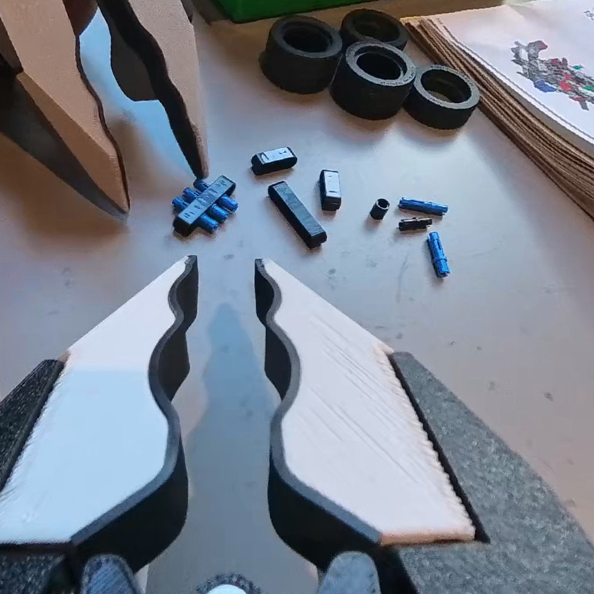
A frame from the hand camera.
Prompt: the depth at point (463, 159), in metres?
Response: ~0.287 m

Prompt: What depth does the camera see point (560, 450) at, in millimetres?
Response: ~202 mm

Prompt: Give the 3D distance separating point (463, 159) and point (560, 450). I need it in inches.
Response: ~6.4 in

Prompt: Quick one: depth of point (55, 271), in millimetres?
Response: ~185 mm

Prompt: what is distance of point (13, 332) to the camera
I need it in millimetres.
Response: ~167 mm

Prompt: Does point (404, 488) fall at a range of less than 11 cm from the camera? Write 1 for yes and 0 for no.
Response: 1

